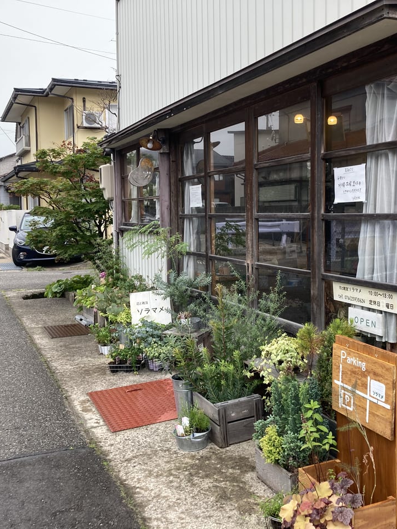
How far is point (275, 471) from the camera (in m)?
3.53
